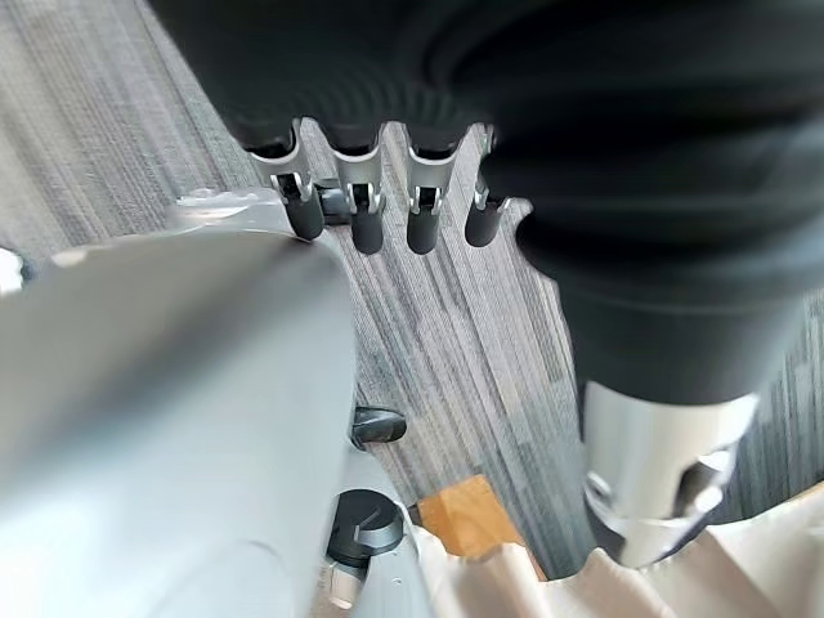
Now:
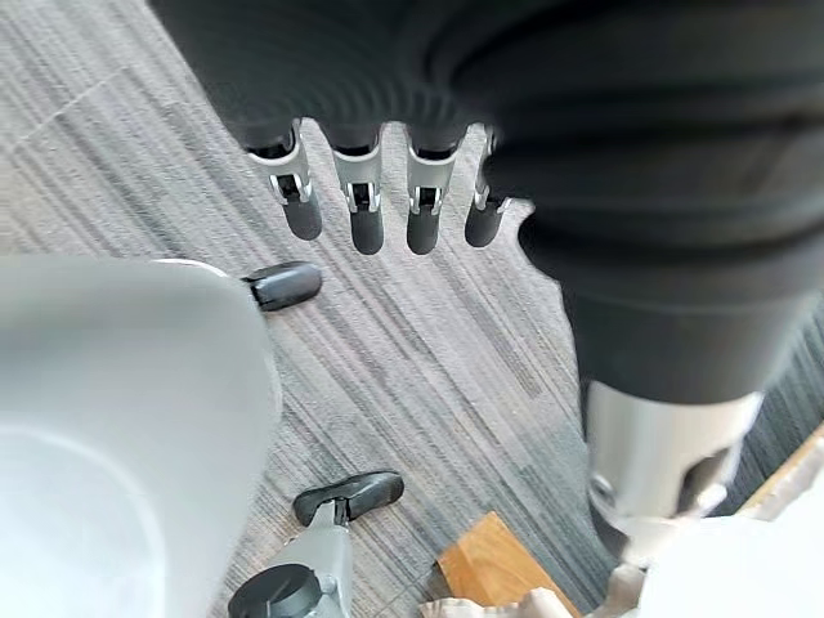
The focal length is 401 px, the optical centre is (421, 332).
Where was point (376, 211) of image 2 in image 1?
on the gripper
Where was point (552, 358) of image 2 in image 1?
hidden
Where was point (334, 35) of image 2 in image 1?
on the gripper
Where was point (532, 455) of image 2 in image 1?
[533, 434]
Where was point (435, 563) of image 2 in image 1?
[415, 505]
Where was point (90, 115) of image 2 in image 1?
out of view
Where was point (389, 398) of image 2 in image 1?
[416, 343]
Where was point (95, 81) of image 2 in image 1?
out of view
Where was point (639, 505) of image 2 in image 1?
on the gripper
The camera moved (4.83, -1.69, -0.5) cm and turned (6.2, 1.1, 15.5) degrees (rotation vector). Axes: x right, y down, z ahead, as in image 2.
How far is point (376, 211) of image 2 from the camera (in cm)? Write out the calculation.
Same point in image 1: it moves with the camera, so can't triangulate
Estimated depth: about 17.8 cm
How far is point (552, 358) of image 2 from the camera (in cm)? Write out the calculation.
Same point in image 1: hidden, so can't triangulate
Estimated depth: about 75.4 cm
